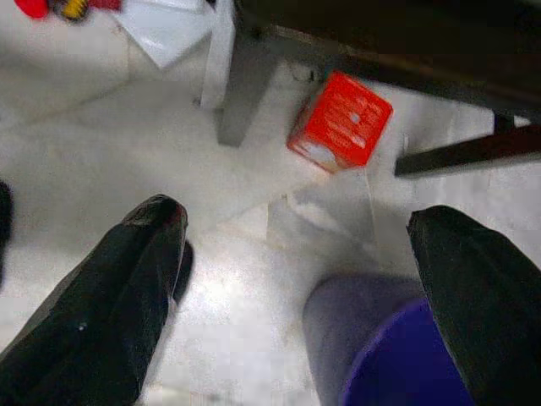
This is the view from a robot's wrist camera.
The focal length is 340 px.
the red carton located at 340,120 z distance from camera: 20.8 inches
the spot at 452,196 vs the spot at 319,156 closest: the spot at 319,156
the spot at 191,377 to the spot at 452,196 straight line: 24.1 inches
